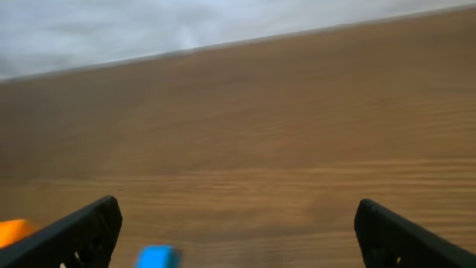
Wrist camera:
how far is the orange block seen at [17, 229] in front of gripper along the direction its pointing 5.3 inches
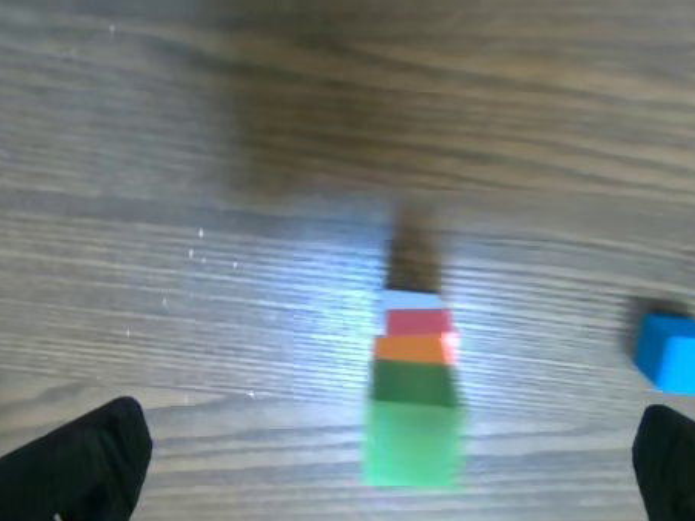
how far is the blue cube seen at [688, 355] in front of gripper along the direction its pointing 3.9 inches
